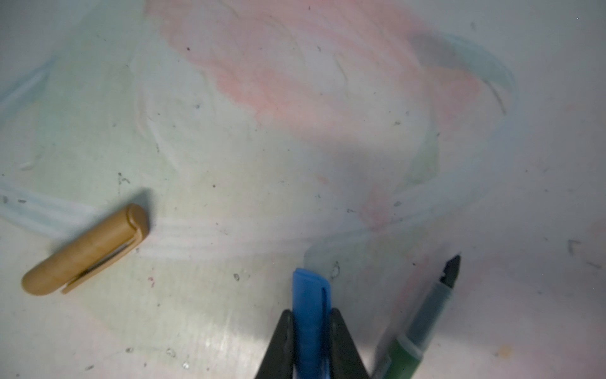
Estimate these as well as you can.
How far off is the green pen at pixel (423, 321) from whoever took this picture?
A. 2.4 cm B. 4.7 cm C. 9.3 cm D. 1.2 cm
C. 9.3 cm
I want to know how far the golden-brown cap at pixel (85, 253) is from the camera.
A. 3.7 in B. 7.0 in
A. 3.7 in
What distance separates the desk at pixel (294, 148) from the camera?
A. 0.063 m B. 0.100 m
B. 0.100 m
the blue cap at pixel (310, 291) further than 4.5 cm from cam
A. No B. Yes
B. Yes
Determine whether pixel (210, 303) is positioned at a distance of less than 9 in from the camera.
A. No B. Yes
B. Yes
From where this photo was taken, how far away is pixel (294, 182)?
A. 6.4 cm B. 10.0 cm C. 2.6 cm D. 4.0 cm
B. 10.0 cm
